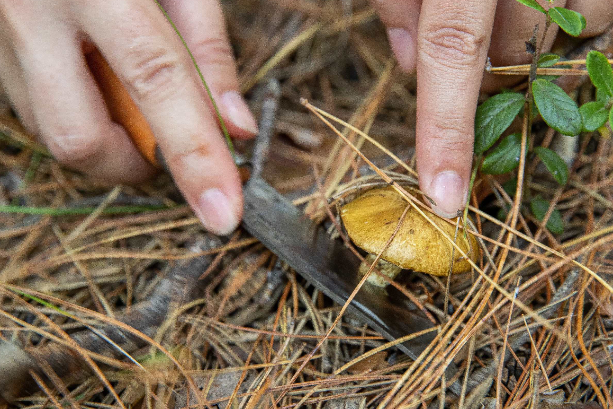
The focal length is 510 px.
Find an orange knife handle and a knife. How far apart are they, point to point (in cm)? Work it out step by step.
Orange knife handle: at (124, 107), depth ≈ 14.9 cm
Knife: at (286, 232), depth ≈ 13.4 cm
Gap in the image plane ≈ 6.1 cm
Depth gap = 14.9 − 13.4 = 1.5 cm
Distance = √(gap in the image plane² + depth gap²) = √(6.1² + 1.5²) = 6.3 cm
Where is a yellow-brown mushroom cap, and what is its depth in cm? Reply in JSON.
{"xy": [410, 235], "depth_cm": 11.3}
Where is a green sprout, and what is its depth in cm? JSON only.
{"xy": [555, 105], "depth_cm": 11.5}
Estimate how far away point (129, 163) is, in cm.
15.5
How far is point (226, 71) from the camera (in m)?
0.157
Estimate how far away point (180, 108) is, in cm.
13.5
